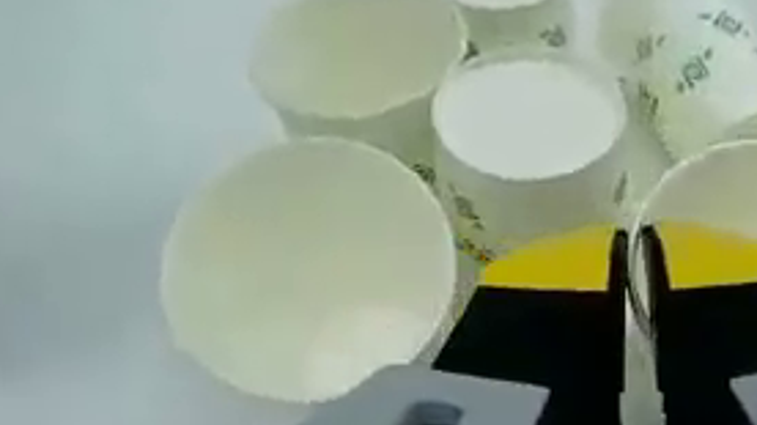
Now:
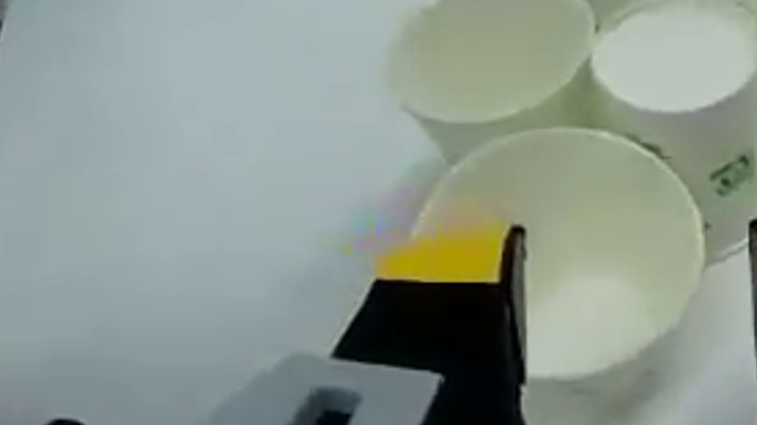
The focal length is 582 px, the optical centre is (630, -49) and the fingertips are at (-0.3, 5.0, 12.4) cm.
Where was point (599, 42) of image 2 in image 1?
[456, 76]
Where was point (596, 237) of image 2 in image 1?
[362, 269]
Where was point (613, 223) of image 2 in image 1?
[381, 262]
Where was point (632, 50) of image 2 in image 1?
[482, 94]
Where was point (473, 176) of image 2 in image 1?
[256, 165]
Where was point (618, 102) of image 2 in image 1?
[438, 142]
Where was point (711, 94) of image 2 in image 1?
[540, 171]
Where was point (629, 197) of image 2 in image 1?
[402, 241]
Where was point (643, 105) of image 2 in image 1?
[458, 153]
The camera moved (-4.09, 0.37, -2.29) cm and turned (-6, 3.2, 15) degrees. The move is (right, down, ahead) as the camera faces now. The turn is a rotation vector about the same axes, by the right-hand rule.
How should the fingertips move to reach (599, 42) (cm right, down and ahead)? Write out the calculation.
Same point in image 1: (456, 76)
Lens distortion: small
Corrected for the turn = (456, 76) rotated by (6, -3.2, -15) degrees = (455, 60)
Disparity in x = 455 - 599 = -144 px
Pixels from centre = 455 - 630 = -175 px
Depth = (focal length × move right - pixels from centre × move ahead) / disparity = (582 × (-4.09) - (-175) × (-2.29)) / (-144) = (-2380.38 - 400.75) / (-144) = -2781.13 / (-144) = 19.3 cm
Right of the camera = (x - centre x) × depth / focal length = (599 - 630) × 19.3 / 582 = -1.0 cm
Down from the camera = (y - centre y) × depth / focal length = (42 - (-49)) × 19.3 / 582 = 3.0 cm
Offset = (right, down, depth) - fingertips = (-1.0, 3.0, 19.3) - (-0.3, 5.0, 12.4) = (-0.7, -2.0, 6.9) cm
Is that point where the fingertips would close? no
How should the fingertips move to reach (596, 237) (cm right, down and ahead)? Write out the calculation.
Same point in image 1: (362, 269)
Lens distortion: too large to triangulate
Estimated depth ≈ 14.3 cm
Right of the camera ≈ -0.9 cm
Down from the camera ≈ 7.7 cm
Offset = (right, down, depth) - fingertips = (-0.9, 7.7, 14.3) - (-0.3, 5.0, 12.4) = (-0.6, 2.7, 1.9) cm
Is that point where the fingertips would close? no
